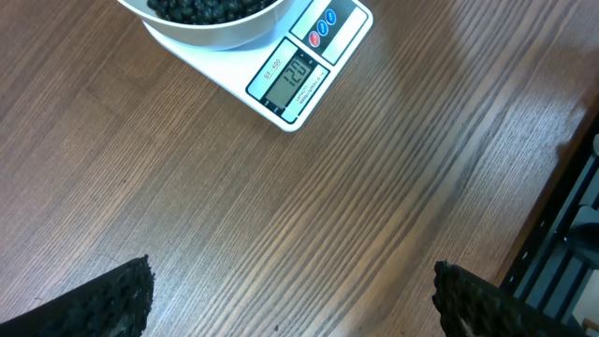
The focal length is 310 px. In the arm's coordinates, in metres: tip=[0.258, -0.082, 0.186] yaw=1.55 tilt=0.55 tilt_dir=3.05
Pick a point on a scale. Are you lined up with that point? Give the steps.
Scale: at (277, 71)
Where the gripper would land: (290, 224)
Error right in the picture ~ -0.015 m
Error up in the picture ~ 0.143 m
Picture right, in the arm's axes = (cos(yaw), sin(yaw)) = (cos(1.55), sin(1.55)) = (0.021, 1.000)
Picture up, in the arm's axes = (-sin(yaw), cos(yaw)) = (-1.000, 0.021)
Move = error right * picture right + error up * picture up = -0.015 * (0.021, 1.000) + 0.143 * (-1.000, 0.021) = (-0.143, -0.012) m
New position = tip + move = (0.258, -0.082) + (-0.143, -0.012) = (0.115, -0.094) m
Distance to move = sqrt((-0.143)**2 + (-0.012)**2) = 0.144 m
Lined up (within 0.02 m)? 0.144 >= 0.02, so no
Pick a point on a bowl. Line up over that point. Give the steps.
Bowl: at (219, 36)
Where the gripper would land: (290, 224)
Error right in the picture ~ -0.055 m
Error up in the picture ~ 0.139 m
Picture right, in the arm's axes = (cos(yaw), sin(yaw)) = (cos(1.55), sin(1.55)) = (0.021, 1.000)
Picture up, in the arm's axes = (-sin(yaw), cos(yaw)) = (-1.000, 0.021)
Move = error right * picture right + error up * picture up = -0.055 * (0.021, 1.000) + 0.139 * (-1.000, 0.021) = (-0.140, -0.052) m
New position = tip + move = (0.258, -0.082) + (-0.140, -0.052) = (0.118, -0.134) m
Distance to move = sqrt((-0.140)**2 + (-0.052)**2) = 0.149 m
Lined up already (within 0.02 m)? 0.149 >= 0.02, so no
